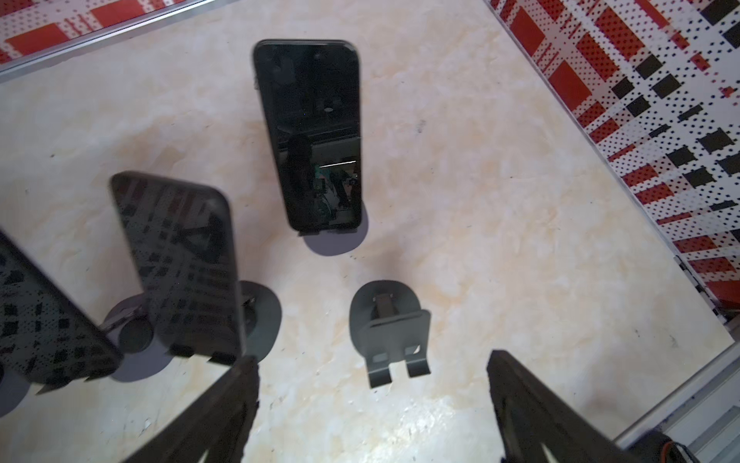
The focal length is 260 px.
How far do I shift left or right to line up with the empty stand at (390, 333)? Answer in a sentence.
The lateral move that lines the hand up with the empty stand at (390, 333) is 1.5 cm to the right.
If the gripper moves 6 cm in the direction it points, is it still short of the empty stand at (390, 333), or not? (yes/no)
yes
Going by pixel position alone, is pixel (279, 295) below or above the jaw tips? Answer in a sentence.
In the photo, pixel (279, 295) is above the jaw tips.
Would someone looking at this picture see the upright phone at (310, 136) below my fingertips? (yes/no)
No.
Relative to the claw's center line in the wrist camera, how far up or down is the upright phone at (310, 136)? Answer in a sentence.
Relative to where the jaws point in the wrist view, the upright phone at (310, 136) is 5.5 cm up.
